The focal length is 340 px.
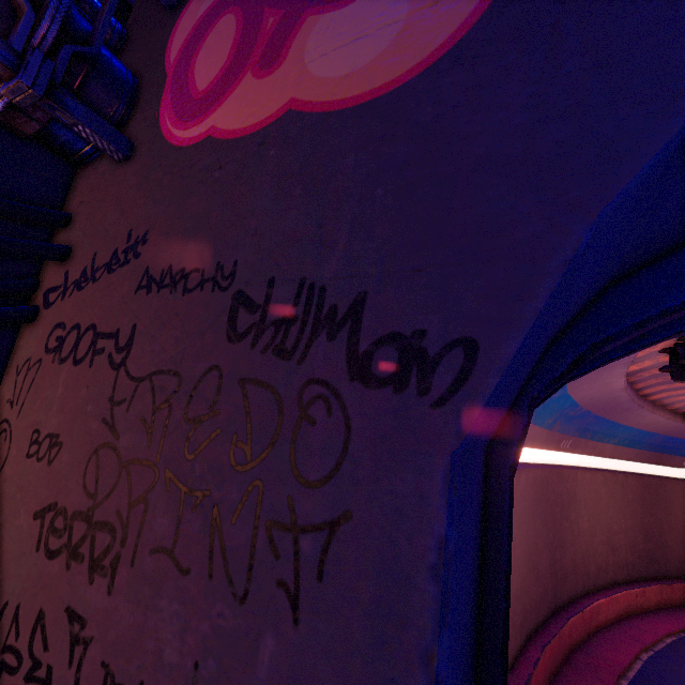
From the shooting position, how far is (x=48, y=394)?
124 inches

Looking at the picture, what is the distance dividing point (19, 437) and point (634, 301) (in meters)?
6.21

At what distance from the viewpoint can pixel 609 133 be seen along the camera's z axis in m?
1.66

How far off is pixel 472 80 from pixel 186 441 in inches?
115

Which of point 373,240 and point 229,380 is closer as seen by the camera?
point 373,240

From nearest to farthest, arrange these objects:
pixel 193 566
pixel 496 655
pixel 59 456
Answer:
1. pixel 193 566
2. pixel 59 456
3. pixel 496 655

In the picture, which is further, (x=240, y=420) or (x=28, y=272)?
(x=28, y=272)

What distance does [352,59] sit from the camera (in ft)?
8.44

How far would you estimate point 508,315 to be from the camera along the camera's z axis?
64.8 inches

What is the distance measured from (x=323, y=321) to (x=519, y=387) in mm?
2187

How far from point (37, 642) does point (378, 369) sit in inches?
122

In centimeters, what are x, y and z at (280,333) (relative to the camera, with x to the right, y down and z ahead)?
(-40, -6, 220)

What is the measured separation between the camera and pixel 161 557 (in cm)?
215

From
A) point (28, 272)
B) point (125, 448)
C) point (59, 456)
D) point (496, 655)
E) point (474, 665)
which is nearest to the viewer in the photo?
point (125, 448)

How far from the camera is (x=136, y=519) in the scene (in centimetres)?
232

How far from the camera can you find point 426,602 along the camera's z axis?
149 cm

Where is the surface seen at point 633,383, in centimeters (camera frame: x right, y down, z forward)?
(1174, 166, 1384)

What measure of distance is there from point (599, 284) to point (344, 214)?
2544mm

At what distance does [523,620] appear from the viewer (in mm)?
12680

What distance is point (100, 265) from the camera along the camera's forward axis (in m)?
3.35

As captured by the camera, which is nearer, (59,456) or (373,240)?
(373,240)

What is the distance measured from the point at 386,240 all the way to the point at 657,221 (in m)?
2.29

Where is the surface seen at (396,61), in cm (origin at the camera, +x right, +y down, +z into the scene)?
(38, -195, 238)
